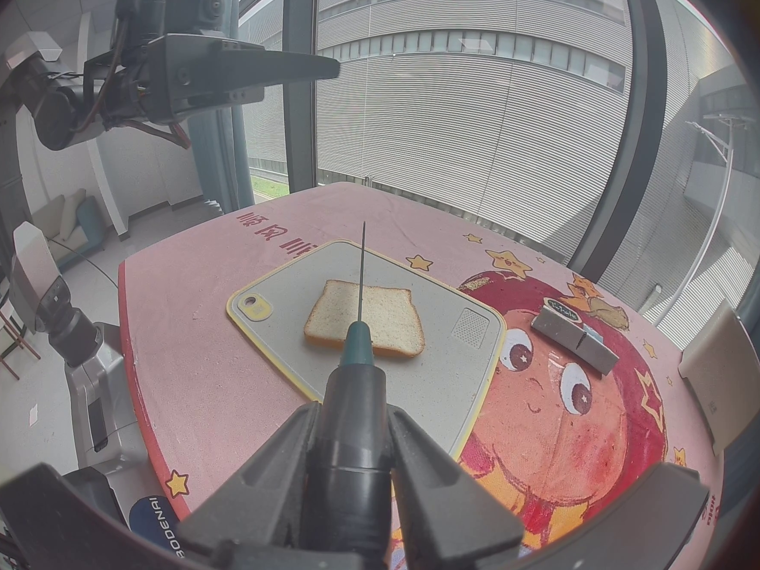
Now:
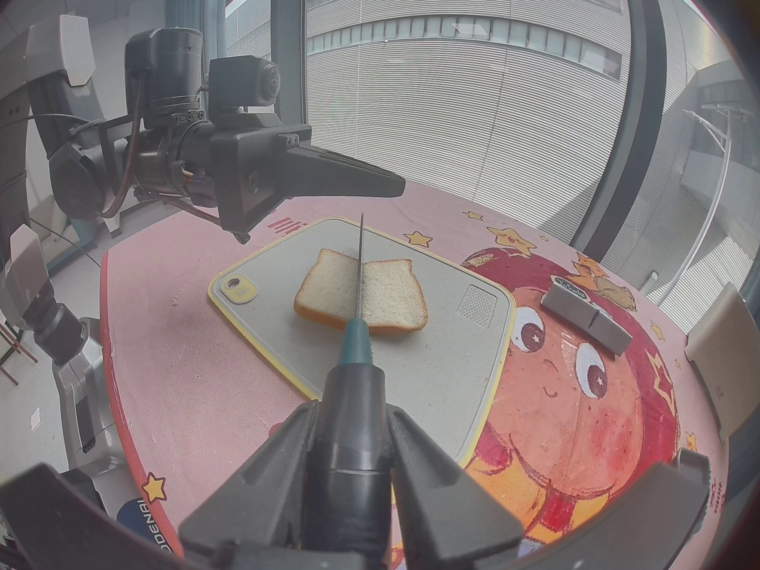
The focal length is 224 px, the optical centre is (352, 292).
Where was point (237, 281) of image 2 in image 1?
[253, 300]
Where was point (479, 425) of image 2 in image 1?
[465, 434]
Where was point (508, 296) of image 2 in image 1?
[500, 318]
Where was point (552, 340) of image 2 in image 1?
[539, 360]
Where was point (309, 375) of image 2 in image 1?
[319, 387]
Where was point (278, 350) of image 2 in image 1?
[291, 365]
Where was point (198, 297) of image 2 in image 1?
[217, 313]
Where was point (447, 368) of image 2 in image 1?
[439, 384]
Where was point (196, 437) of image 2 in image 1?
[218, 438]
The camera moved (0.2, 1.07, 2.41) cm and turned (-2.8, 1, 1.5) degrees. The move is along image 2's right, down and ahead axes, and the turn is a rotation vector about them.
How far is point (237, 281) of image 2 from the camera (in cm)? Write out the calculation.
In image 1: (253, 300)
Lens distortion: too large to triangulate
Depth ~ 20.2 cm
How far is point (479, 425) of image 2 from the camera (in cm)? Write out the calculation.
In image 1: (465, 434)
Lens distortion: too large to triangulate
Depth ~ 11.7 cm
